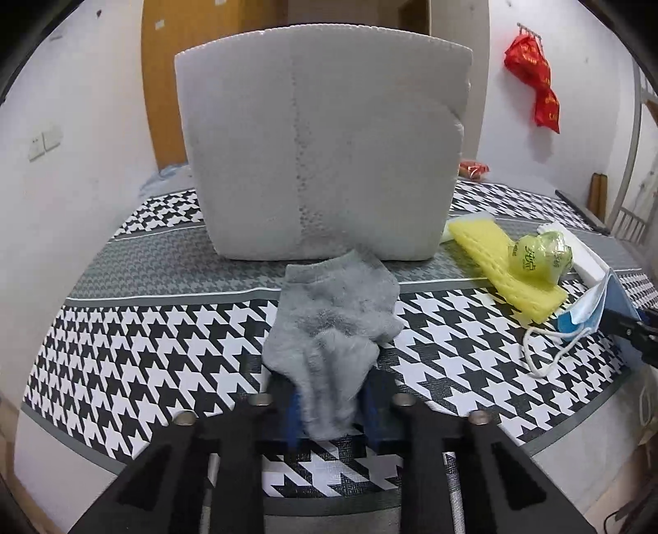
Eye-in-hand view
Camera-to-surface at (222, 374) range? The surface at (222, 374) sits about 12.1cm away.
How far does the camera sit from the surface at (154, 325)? Looks like 14.2cm.
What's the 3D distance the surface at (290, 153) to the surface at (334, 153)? approx 2.5cm
